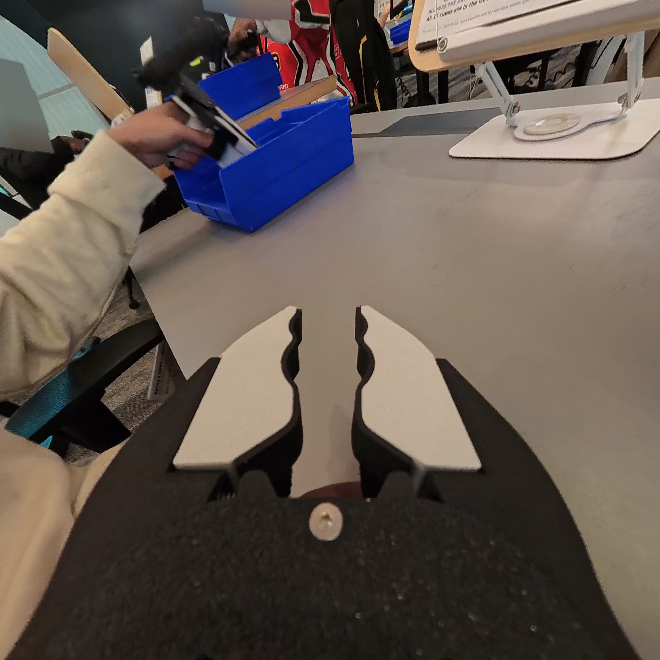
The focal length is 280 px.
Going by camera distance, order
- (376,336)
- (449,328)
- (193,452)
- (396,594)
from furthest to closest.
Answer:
(449,328) → (376,336) → (193,452) → (396,594)

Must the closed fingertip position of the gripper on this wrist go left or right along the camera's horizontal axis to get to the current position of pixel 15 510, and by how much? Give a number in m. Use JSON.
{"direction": "left", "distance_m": 0.259}

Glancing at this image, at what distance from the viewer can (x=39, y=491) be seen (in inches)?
9.93

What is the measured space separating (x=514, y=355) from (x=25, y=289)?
1.707 feet

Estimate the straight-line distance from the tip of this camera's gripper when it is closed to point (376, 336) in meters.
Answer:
0.045

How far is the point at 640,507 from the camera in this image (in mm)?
124

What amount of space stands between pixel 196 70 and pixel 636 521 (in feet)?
3.459

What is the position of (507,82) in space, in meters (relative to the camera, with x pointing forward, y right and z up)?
(2.182, 1.399, 1.949)

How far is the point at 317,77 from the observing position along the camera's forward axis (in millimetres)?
1156

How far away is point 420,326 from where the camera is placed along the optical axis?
231mm

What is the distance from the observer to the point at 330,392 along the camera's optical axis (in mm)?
214

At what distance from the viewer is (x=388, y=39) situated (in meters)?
2.433

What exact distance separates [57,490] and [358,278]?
355 millimetres

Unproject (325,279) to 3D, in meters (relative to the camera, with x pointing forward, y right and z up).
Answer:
(0.315, -0.005, 0.057)

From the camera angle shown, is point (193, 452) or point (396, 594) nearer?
point (396, 594)

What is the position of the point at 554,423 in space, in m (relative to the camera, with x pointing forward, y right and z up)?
(0.156, 0.127, -0.053)

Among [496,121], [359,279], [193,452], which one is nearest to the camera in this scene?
[193,452]

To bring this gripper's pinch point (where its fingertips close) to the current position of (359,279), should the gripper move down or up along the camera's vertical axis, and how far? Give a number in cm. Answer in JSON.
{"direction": "up", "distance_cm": 4.4}

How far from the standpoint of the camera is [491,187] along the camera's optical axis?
34.1 centimetres

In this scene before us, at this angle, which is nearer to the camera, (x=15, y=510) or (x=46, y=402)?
(x=15, y=510)

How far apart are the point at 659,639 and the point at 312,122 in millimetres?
586

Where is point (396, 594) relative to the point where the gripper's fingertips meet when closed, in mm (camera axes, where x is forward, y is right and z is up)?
(-102, 11, -49)

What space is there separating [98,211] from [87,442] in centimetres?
32.8

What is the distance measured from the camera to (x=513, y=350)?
19.2 cm

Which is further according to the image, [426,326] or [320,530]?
[426,326]

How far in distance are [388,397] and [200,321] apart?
1.019ft

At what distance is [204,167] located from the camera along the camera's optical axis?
1.790ft
